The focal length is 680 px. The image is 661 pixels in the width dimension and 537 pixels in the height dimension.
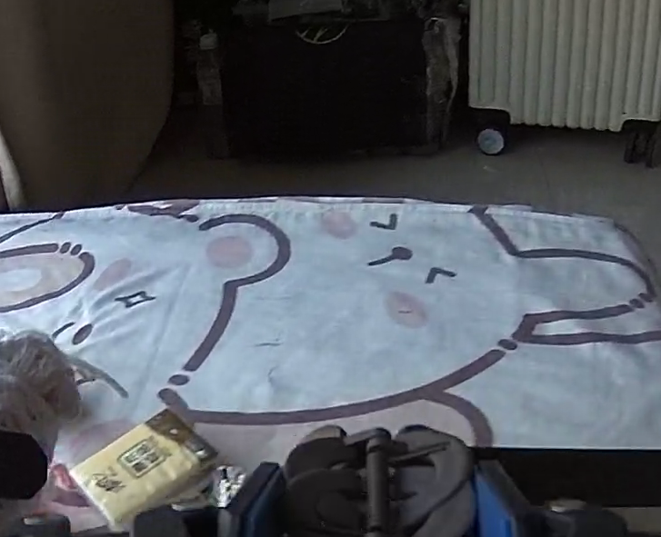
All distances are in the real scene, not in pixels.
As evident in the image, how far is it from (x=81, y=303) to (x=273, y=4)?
735 mm

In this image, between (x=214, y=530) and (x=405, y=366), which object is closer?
(x=214, y=530)

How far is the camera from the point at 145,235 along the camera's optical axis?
63.5 cm

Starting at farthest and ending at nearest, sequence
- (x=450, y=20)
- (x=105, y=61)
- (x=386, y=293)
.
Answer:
(x=450, y=20)
(x=105, y=61)
(x=386, y=293)

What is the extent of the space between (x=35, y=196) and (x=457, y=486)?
0.754 metres

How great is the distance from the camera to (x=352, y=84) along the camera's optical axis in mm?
1094

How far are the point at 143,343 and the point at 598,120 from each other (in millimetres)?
915

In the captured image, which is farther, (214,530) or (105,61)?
(105,61)

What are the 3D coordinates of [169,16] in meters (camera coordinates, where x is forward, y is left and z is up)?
(1.203, 0.311, 0.480)

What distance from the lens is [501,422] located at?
0.403m

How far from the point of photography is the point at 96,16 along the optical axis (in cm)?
92.7

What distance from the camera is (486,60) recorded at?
1102 mm

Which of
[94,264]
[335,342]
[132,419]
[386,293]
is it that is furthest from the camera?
[94,264]

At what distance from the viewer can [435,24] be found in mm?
1057

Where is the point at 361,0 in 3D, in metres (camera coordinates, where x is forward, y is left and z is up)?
(1.075, -0.046, 0.452)

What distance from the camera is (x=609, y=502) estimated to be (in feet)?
1.002

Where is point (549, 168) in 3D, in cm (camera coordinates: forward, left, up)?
(111.4, -37.4, 17.6)

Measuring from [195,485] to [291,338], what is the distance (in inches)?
6.05

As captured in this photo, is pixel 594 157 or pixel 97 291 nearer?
pixel 97 291

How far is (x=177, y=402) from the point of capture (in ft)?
1.446

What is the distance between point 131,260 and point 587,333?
399 mm

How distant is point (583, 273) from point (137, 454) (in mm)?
376

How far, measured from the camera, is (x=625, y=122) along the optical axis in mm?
1088
